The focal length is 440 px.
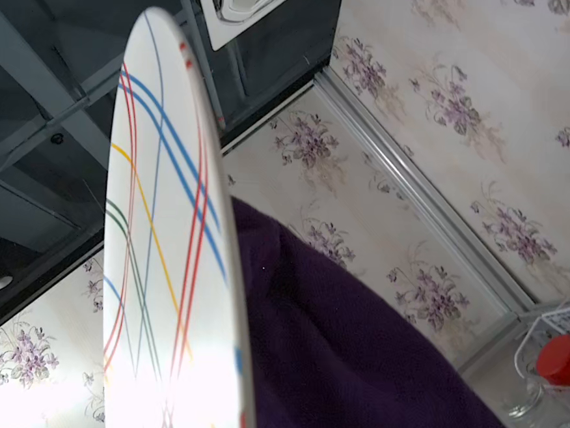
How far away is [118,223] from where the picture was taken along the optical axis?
0.209 metres

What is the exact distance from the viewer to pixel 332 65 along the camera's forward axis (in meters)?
0.864

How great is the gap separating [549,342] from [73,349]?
77.5 cm

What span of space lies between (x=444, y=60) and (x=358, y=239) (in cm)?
32.7

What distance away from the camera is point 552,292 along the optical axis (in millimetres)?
729

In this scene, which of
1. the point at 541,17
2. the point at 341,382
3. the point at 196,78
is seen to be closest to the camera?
the point at 196,78

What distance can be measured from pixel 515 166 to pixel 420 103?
0.547 feet

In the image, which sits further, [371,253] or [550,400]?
[371,253]

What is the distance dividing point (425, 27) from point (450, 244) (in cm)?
37.2

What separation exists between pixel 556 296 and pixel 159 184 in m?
0.747

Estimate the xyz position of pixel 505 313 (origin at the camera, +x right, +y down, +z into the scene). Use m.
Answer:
(0.378, 0.161, 0.799)

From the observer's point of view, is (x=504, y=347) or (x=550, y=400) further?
(x=504, y=347)

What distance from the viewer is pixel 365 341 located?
188 mm

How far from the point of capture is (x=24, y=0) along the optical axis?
223.6 centimetres

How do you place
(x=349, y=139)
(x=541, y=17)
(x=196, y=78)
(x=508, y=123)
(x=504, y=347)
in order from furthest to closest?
(x=349, y=139) > (x=504, y=347) > (x=508, y=123) > (x=541, y=17) > (x=196, y=78)

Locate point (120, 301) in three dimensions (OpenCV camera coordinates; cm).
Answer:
(-8.0, 4.0, 20.5)

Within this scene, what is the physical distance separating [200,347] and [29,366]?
814mm

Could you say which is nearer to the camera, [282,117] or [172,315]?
[172,315]

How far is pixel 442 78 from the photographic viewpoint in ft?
2.131

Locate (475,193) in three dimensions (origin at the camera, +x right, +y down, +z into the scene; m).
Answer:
(0.302, -0.029, 0.742)

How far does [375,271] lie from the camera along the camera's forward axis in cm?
82.1

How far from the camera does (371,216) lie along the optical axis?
845 mm

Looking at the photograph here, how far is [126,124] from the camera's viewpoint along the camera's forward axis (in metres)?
0.191
